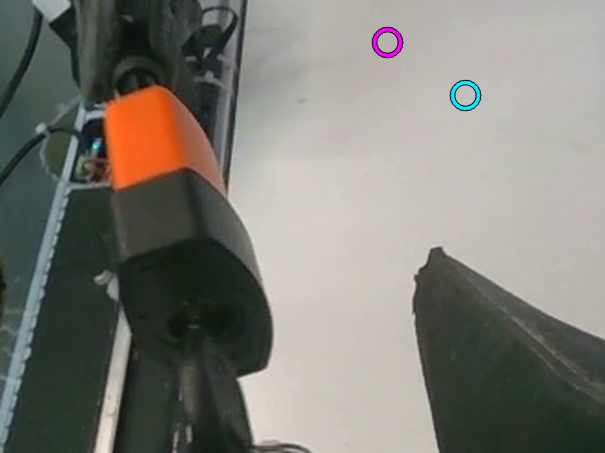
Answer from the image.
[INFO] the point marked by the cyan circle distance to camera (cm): 54.7
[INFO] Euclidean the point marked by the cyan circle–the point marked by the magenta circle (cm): 8.1
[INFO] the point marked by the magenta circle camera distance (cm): 59.1
